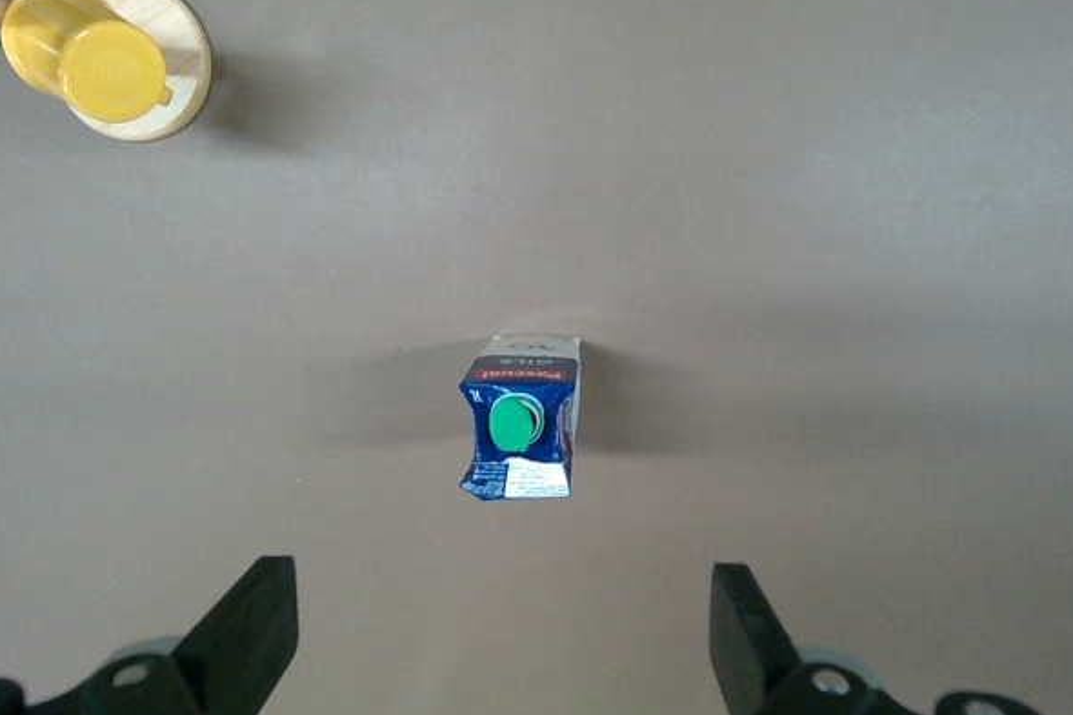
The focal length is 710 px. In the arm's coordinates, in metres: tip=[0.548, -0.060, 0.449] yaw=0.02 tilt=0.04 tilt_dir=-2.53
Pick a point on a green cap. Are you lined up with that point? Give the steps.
Green cap: at (517, 413)
Where the gripper would land: (549, 387)
Error right in the image ≈ -0.018 m
Error up in the image ≈ -0.013 m
Image right, in the arm's axes = (cos(yaw), sin(yaw)) = (cos(0.02), sin(0.02)) = (1.000, 0.020)
Image up, in the arm's axes = (-sin(yaw), cos(yaw)) = (-0.020, 1.000)
Move = error right · image right + error up · image up = -0.018 · (1.000, 0.020) + (-0.013) · (-0.020, 1.000) = (-0.018, -0.013) m
Goal = tip + move = (0.548, -0.060) + (-0.018, -0.013) = (0.530, -0.073) m
Length of the move = √((-0.018)² + (-0.013)²) = 0.022 m
Lined up (within 0.02 m)? 0.022 ≥ 0.02, so no
